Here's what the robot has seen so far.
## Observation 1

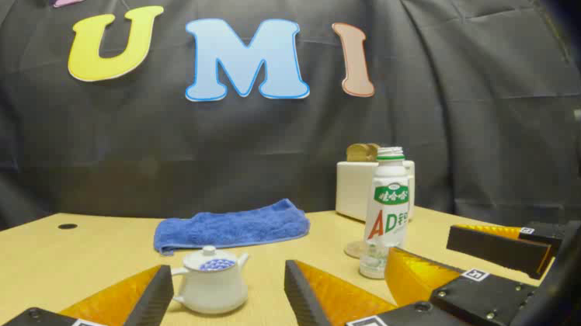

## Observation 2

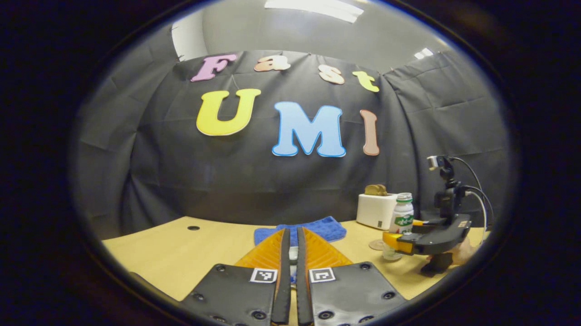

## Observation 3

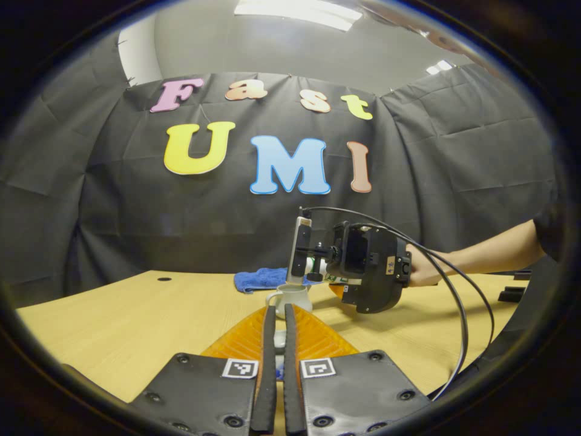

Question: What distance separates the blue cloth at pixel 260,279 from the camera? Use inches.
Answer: About 23.3 in.

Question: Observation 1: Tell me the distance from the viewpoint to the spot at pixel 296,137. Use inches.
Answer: About 28.7 in.

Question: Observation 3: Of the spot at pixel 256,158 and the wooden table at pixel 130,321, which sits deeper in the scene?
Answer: The spot at pixel 256,158.

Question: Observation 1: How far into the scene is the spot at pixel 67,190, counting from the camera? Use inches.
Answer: About 21.3 in.

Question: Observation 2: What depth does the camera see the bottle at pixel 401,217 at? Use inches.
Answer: About 9.4 in.

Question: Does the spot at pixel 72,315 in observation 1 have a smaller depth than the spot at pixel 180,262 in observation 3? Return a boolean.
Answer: True

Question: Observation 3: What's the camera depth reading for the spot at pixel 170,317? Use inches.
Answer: About 12.2 in.

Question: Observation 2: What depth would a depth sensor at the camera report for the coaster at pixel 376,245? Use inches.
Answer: About 14.6 in.

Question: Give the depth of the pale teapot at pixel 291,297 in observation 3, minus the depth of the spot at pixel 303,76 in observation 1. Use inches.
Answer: -15.4 in.

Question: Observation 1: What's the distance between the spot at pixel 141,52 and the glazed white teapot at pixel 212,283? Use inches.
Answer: About 28.4 in.

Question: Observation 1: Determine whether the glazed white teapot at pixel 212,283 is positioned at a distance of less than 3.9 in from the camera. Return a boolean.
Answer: False

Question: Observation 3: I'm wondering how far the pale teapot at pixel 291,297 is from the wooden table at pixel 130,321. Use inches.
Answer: About 13.7 in.

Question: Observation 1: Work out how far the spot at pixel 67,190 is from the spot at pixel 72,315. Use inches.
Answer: About 30.1 in.

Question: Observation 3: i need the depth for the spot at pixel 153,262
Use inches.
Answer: About 27.5 in.

